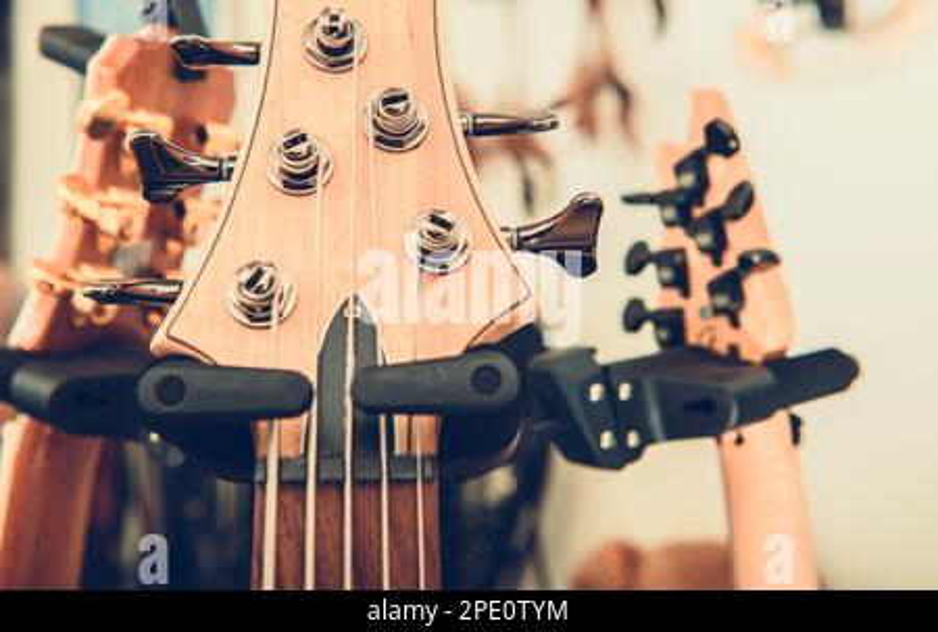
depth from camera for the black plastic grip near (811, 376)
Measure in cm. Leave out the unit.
55.1
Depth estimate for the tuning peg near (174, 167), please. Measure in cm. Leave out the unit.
46.6
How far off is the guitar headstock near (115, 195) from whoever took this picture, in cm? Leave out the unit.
56.3
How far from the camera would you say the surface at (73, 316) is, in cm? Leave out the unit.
55.9
